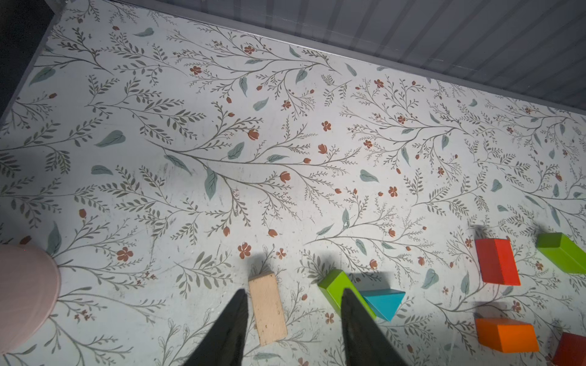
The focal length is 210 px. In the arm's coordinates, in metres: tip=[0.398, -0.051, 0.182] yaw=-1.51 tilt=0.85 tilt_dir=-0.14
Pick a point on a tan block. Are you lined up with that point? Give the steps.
Tan block: pixel (268, 309)
Where the gripper would land if it went straight down: (265, 279)
Offset right in the image ≈ 0.004 m
Offset up in the image ≈ -0.026 m
Image right, in the arm's axes = (cos(yaw), sin(yaw)) = (cos(-1.51), sin(-1.51)) = (0.061, -0.998)
Image up, in the arm's axes = (-sin(yaw), cos(yaw)) = (0.998, 0.061)
Move = offset right * image right + offset up * image up = 0.004 * (0.061, -0.998) + (-0.026) * (0.998, 0.061) = (-0.026, -0.006) m
Target = tip + move = (0.398, -0.051) + (-0.026, -0.006) = (0.372, -0.057) m
Length of the move = sqrt((-0.026)^2 + (-0.006)^2) = 0.027 m
Lined up (within 0.02 m)? 0.027 >= 0.02, so no
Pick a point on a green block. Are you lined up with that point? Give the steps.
Green block: pixel (335, 285)
Where the gripper would land if it went straight down: (265, 279)
Offset right in the image ≈ 0.079 m
Offset up in the image ≈ -0.006 m
Image right, in the arm's axes = (cos(yaw), sin(yaw)) = (cos(-1.51), sin(-1.51)) = (0.061, -0.998)
Image up, in the arm's axes = (-sin(yaw), cos(yaw)) = (0.998, 0.061)
Move = offset right * image right + offset up * image up = 0.079 * (0.061, -0.998) + (-0.006) * (0.998, 0.061) = (-0.001, -0.079) m
Target = tip + move = (0.398, -0.051) + (-0.001, -0.079) = (0.397, -0.130) m
Length of the move = sqrt((-0.001)^2 + (-0.079)^2) = 0.079 m
Lined up (within 0.02 m)? 0.079 >= 0.02, so no
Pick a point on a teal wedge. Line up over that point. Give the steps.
Teal wedge: pixel (383, 302)
Where the gripper would land if it went straight down: (265, 279)
Offset right in the image ≈ 0.138 m
Offset up in the image ≈ -0.024 m
Image right, in the arm's axes = (cos(yaw), sin(yaw)) = (cos(-1.51), sin(-1.51)) = (0.061, -0.998)
Image up, in the arm's axes = (-sin(yaw), cos(yaw)) = (0.998, 0.061)
Move = offset right * image right + offset up * image up = 0.138 * (0.061, -0.998) + (-0.024) * (0.998, 0.061) = (-0.016, -0.139) m
Target = tip + move = (0.398, -0.051) + (-0.016, -0.139) = (0.382, -0.190) m
Length of the move = sqrt((-0.016)^2 + (-0.139)^2) = 0.140 m
Already lined up (within 0.02 m)? 0.140 >= 0.02, so no
